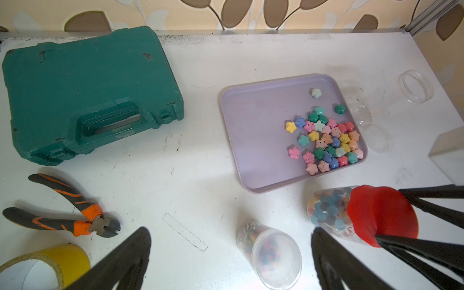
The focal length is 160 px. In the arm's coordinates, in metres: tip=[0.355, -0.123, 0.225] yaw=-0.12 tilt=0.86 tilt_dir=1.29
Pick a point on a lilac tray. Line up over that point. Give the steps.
Lilac tray: pixel (226, 120)
Where the gripper would land: (210, 220)
Error right in the image: about 0.025 m
Error up in the image: about 0.183 m
Image right, in the arm's axes = (cos(yaw), sin(yaw)) = (cos(-0.12), sin(-0.12)) = (0.993, -0.120)
Image up, in the arm's axes = (-sin(yaw), cos(yaw)) = (0.120, 0.993)
Move = error right * image right + error up * image up = 0.025 * (0.993, -0.120) + 0.183 * (0.120, 0.993) = (0.047, 0.179) m
Goal = tip + move = (0.355, -0.123) + (0.047, 0.179) = (0.402, 0.056) m
Distance to move = sqrt(0.047^2 + 0.179^2) = 0.185 m
Lined up before the move (within 0.02 m)? 0.185 >= 0.02, so no
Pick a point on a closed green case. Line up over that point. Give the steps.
Closed green case: pixel (87, 87)
Where the gripper would land: (210, 220)
Error right in the image: about -0.213 m
Error up in the image: about 0.192 m
Image right, in the arm's axes = (cos(yaw), sin(yaw)) = (cos(-0.12), sin(-0.12)) = (0.993, -0.120)
Image up, in the arm's axes = (-sin(yaw), cos(yaw)) = (0.120, 0.993)
Move = error right * image right + error up * image up = -0.213 * (0.993, -0.120) + 0.192 * (0.120, 0.993) = (-0.188, 0.216) m
Goal = tip + move = (0.355, -0.123) + (-0.188, 0.216) = (0.167, 0.093) m
Distance to move = sqrt((-0.188)^2 + 0.216^2) = 0.286 m
Lined up before the move (within 0.02 m)? 0.286 >= 0.02, so no
